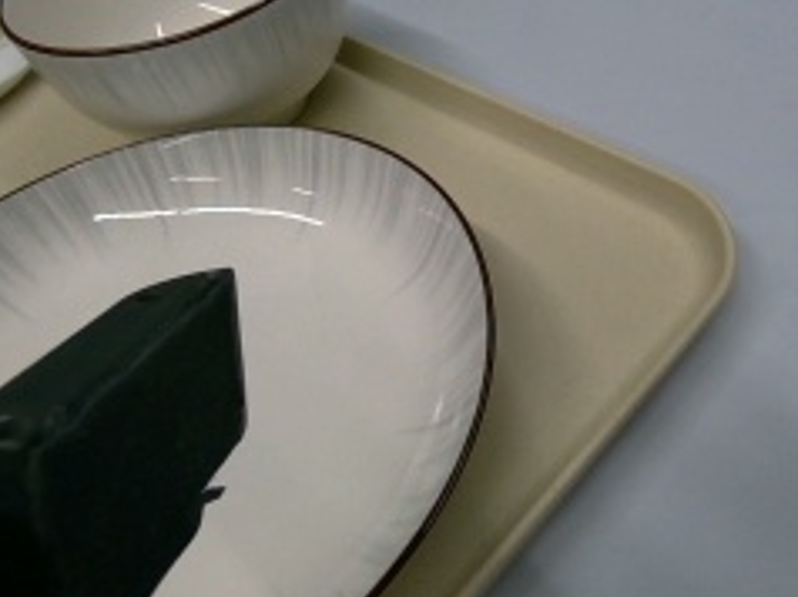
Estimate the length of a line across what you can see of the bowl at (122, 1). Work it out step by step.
Real size ≈ 11.2 cm
Edges: (2, 23), (343, 0)
Size in pixels = √((343 - 2)² + (23 - 0)²) = 342 px
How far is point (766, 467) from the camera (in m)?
0.176
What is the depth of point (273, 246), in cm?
24.1
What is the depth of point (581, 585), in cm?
16.2
